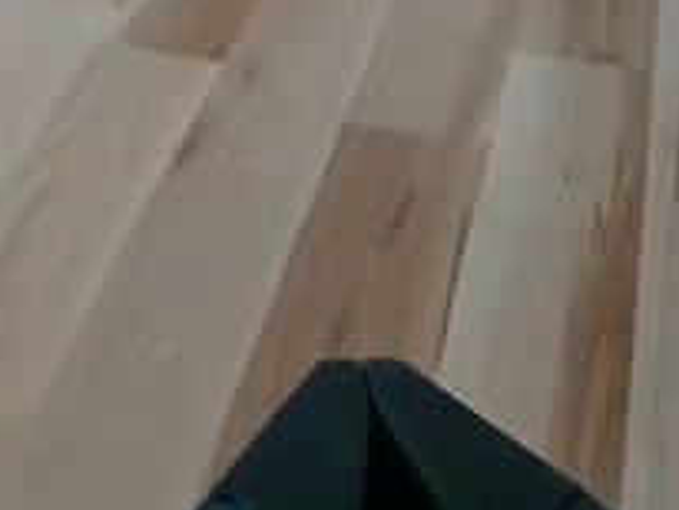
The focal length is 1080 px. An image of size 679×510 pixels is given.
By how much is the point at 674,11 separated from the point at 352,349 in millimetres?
185

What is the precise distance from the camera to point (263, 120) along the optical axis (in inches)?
12.70

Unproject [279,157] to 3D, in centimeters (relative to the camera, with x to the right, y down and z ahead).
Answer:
(-1.8, -2.8, 31.2)

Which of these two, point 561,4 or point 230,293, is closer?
point 230,293

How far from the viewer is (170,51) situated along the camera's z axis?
1.142 feet

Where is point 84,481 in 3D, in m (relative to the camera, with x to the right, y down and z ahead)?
(-0.057, 0.050, 0.235)

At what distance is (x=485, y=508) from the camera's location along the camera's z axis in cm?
7.3

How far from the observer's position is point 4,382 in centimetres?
25.3

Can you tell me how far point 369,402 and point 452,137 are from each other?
23.3 cm

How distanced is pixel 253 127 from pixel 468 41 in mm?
82

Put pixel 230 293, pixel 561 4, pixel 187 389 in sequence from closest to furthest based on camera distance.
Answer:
pixel 187 389 < pixel 230 293 < pixel 561 4

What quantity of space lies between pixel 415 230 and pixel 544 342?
0.05m

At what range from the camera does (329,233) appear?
290 mm

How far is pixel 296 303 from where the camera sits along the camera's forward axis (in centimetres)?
27.3

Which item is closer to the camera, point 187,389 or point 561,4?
point 187,389

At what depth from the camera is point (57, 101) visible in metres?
0.33

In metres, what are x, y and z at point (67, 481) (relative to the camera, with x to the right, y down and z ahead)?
(-0.060, 0.050, 0.235)

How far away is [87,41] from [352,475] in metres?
0.30

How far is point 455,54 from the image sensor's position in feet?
1.15

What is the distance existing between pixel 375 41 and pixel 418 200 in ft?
0.25

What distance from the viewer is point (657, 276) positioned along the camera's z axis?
28.2cm

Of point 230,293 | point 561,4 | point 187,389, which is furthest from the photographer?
point 561,4
